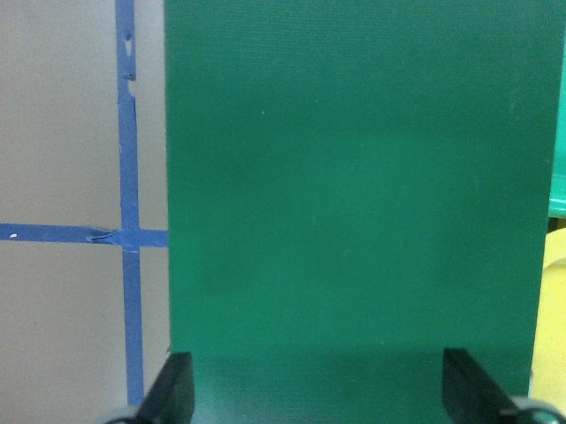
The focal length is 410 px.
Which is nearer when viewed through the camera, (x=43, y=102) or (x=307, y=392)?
(x=307, y=392)

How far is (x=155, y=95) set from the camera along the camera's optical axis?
0.740ft

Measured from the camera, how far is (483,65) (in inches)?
6.00

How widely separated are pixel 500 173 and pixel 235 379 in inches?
5.27

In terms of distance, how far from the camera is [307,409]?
0.566 feet

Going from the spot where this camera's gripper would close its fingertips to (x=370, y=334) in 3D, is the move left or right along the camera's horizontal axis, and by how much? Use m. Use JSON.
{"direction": "right", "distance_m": 0.023}

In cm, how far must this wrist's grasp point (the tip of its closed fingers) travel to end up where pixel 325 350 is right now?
1.0

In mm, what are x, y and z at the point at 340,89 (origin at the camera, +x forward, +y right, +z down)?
(154, 21, -46)

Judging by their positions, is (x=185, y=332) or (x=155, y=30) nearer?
(x=185, y=332)

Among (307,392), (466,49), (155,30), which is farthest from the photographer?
(155,30)

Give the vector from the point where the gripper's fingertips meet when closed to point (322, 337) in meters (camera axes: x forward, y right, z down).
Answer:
(0.008, 0.004, -0.006)

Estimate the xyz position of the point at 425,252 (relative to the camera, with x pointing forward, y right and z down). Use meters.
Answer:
(0.163, 0.056, 0.016)

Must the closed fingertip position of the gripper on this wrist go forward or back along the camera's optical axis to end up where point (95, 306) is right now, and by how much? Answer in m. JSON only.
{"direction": "forward", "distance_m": 0.083}

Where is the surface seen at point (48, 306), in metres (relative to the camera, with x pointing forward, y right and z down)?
(0.244, -0.141, 0.057)

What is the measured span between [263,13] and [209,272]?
101mm

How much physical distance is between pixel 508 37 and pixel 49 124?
0.228m

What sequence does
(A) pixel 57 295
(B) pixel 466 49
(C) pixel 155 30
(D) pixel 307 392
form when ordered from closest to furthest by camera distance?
1. (B) pixel 466 49
2. (D) pixel 307 392
3. (C) pixel 155 30
4. (A) pixel 57 295

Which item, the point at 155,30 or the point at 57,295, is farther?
the point at 57,295

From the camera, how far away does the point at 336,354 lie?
0.555 feet

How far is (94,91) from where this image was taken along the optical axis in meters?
0.226

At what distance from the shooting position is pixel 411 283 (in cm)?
16.5

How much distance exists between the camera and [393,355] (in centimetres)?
16.9

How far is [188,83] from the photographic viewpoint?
15.4 centimetres

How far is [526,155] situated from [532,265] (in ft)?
0.143

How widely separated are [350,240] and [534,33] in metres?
0.102

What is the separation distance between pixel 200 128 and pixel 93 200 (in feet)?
0.369

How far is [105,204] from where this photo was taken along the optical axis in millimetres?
235
